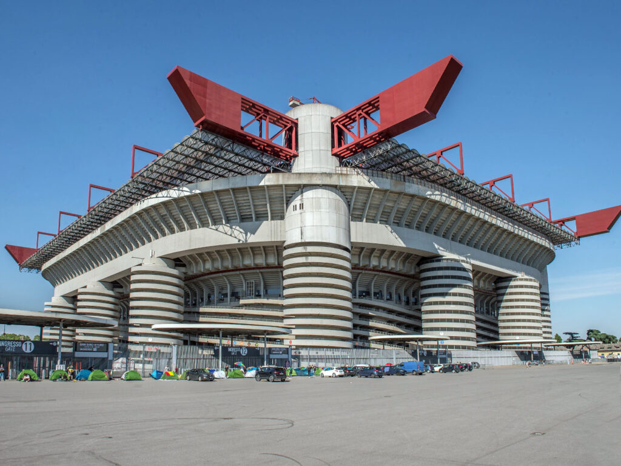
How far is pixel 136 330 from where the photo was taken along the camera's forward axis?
6600cm

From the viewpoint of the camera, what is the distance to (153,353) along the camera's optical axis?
1909 inches

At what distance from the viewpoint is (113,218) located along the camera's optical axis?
77.4 metres

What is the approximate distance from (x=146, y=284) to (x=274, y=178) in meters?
22.1

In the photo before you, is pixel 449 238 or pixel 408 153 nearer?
pixel 408 153

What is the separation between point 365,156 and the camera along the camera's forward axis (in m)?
59.4

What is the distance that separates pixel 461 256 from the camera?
7369cm

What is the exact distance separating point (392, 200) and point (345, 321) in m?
15.2

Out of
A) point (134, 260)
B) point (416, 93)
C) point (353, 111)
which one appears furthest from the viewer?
point (134, 260)

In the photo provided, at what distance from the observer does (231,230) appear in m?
63.3

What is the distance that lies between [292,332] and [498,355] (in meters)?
35.6

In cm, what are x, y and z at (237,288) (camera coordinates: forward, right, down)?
(7225, -974, 740)

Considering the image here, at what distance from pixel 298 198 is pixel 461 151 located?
978 inches

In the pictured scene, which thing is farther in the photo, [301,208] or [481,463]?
[301,208]

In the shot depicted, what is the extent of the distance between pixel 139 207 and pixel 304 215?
22381 mm

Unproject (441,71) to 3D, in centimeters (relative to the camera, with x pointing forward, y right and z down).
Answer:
(4619, 1114, -1377)

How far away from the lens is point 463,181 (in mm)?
67500

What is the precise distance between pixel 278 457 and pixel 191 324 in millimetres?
38018

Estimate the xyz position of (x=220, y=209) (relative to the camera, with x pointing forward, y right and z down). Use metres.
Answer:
(62.84, -10.44, -2.78)

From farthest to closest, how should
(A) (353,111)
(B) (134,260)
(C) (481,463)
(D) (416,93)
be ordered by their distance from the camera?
(B) (134,260)
(A) (353,111)
(D) (416,93)
(C) (481,463)

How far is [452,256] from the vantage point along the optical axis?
71.4 metres

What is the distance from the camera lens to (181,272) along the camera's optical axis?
233 ft

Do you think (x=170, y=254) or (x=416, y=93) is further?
(x=170, y=254)
